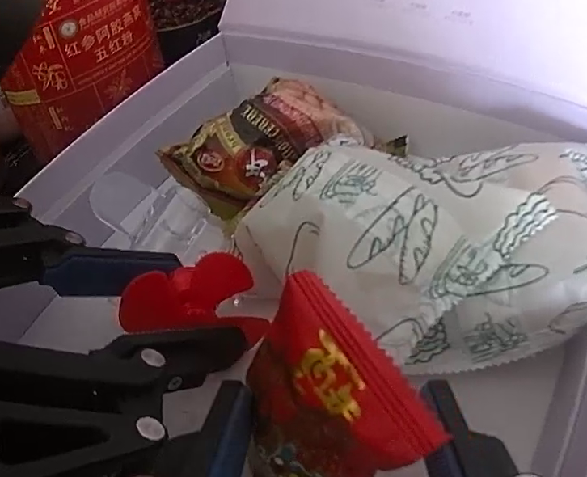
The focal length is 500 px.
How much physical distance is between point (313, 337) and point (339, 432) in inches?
0.86

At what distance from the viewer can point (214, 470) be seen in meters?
0.083

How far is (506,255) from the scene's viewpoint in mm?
139

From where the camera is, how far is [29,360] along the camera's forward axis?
10.3 cm

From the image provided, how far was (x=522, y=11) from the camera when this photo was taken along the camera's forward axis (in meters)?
0.190

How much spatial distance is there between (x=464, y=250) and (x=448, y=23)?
12.6cm

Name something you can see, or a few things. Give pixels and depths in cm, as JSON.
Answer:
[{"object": "red canister", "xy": [79, 27], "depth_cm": 22.1}]

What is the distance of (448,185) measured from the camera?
140 mm

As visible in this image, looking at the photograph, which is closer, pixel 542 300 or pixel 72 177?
pixel 542 300

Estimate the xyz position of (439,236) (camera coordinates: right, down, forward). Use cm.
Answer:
(4.1, -0.1, 13.6)

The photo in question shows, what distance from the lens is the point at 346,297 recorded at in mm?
136

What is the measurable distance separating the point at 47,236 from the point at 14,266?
0.015 m

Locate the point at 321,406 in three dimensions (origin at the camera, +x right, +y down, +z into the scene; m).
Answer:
(0.006, 0.036, 0.103)

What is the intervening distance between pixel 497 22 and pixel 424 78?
4.5 cm

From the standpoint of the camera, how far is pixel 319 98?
0.754 feet

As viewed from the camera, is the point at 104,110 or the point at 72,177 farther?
the point at 104,110

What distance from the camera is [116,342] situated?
0.130 metres

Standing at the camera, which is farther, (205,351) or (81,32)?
(81,32)
